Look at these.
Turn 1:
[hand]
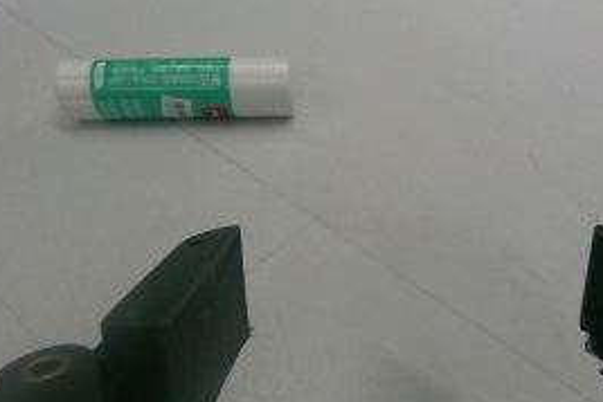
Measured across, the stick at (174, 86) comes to 2.4 centimeters.
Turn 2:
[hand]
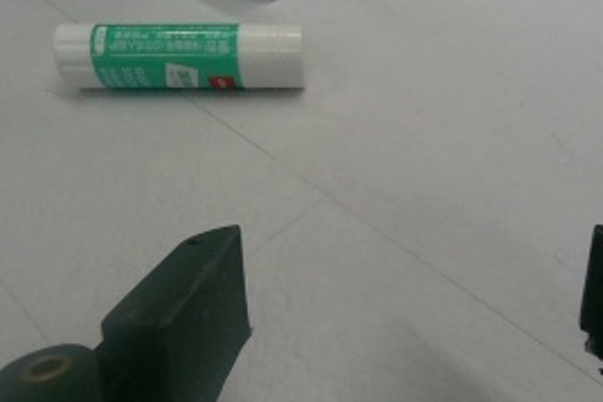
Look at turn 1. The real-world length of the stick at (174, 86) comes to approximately 9.6 centimeters.
